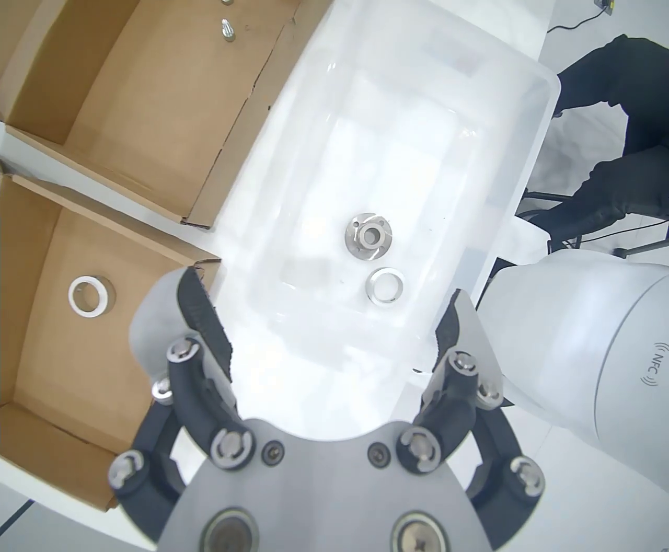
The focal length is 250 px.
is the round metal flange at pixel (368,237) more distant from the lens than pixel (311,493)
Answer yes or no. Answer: yes
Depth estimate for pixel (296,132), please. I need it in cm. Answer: 28.5 centimeters
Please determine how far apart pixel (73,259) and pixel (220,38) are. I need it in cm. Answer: 31.2 centimeters
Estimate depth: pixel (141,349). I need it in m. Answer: 0.081 meters
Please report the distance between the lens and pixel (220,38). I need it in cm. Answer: 26.6 centimeters
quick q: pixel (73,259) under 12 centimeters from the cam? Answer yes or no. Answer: no
